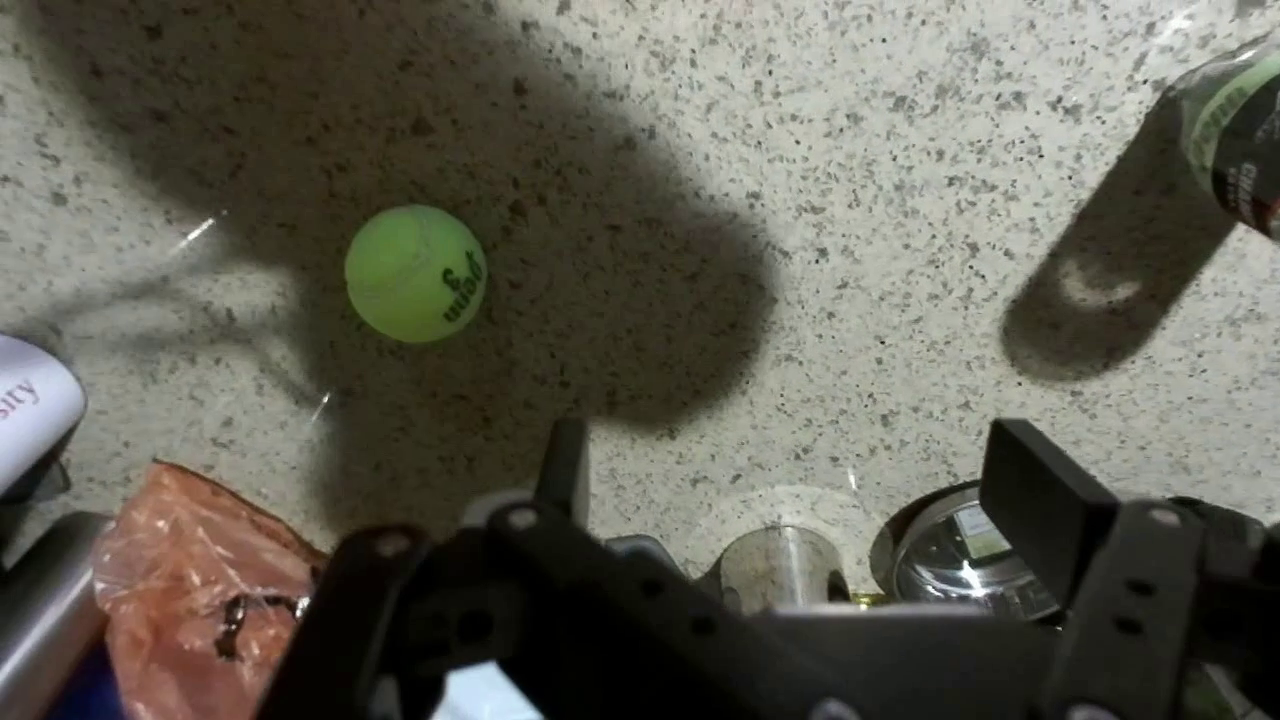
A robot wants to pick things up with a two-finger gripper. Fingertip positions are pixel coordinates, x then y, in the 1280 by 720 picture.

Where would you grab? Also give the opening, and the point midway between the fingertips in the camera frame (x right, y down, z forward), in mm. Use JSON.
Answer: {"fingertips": [[338, 217], [499, 312]], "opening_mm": 88, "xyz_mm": [-111, -47, 363]}

